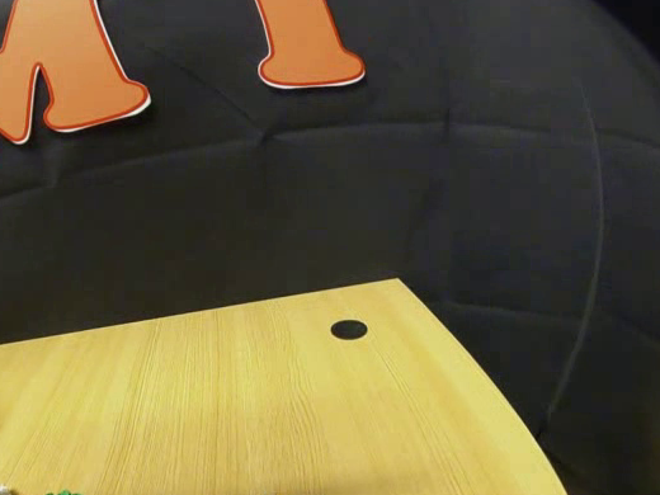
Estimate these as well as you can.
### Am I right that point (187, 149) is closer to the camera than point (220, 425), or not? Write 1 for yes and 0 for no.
0

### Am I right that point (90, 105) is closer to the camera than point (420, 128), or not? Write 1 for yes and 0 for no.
1

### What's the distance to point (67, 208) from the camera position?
47.4 cm.

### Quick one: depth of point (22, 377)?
45.2 cm.

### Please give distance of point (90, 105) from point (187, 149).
14.3 cm.

